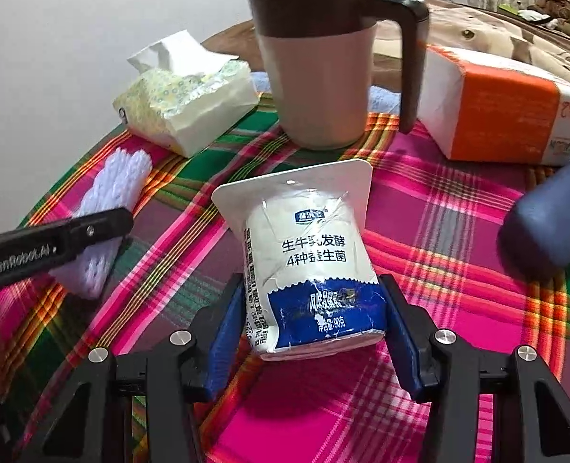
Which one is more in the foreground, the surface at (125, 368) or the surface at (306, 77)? surface at (125, 368)
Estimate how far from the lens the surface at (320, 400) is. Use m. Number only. 0.117
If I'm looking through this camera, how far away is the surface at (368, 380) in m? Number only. 0.118
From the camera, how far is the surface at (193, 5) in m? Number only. 1.058
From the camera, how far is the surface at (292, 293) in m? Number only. 0.088
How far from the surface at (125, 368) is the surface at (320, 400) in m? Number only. 0.087
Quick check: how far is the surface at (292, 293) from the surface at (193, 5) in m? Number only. 1.544
